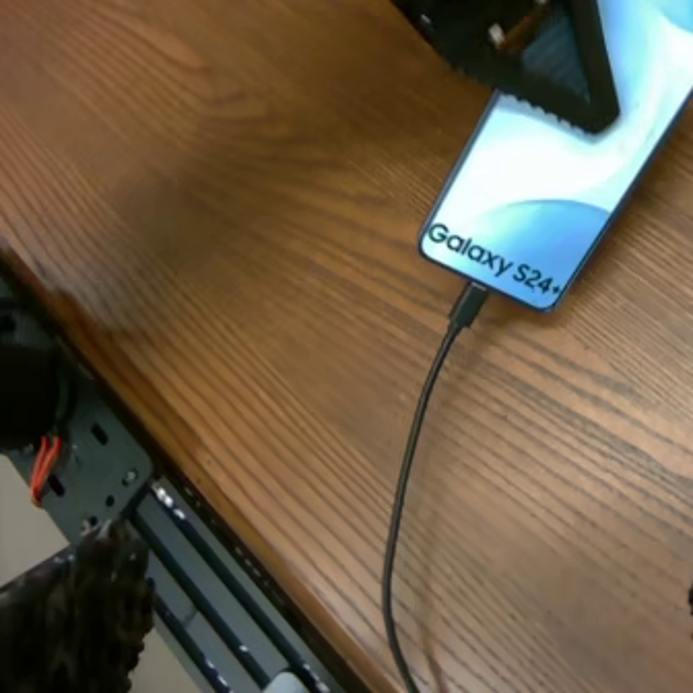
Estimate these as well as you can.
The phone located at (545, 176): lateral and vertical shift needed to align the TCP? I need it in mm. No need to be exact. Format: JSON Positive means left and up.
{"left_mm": -46, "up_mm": 7}
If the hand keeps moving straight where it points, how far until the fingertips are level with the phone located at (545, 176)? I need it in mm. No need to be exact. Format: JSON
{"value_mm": 219}
